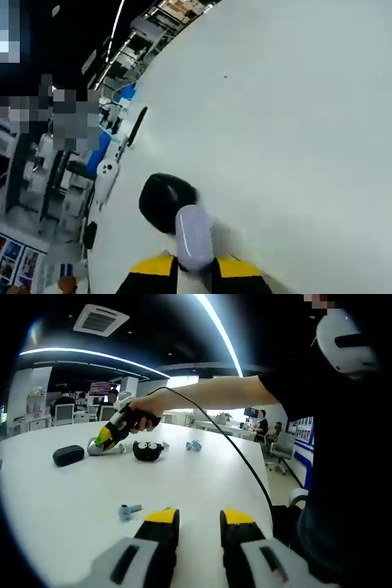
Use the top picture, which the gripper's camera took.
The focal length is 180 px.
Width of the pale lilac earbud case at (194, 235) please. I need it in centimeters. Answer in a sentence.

For the pale lilac earbud case at (194, 235), the width is 2.3 centimeters.

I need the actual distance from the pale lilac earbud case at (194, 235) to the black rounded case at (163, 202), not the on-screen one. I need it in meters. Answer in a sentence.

The segment joining the pale lilac earbud case at (194, 235) and the black rounded case at (163, 202) has a length of 0.064 meters.

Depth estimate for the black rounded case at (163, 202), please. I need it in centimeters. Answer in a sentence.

The black rounded case at (163, 202) has a depth from the camera of 16.4 centimeters.

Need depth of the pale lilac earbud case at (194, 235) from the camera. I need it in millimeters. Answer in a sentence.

The distance between the lens and the pale lilac earbud case at (194, 235) is 109 millimeters.

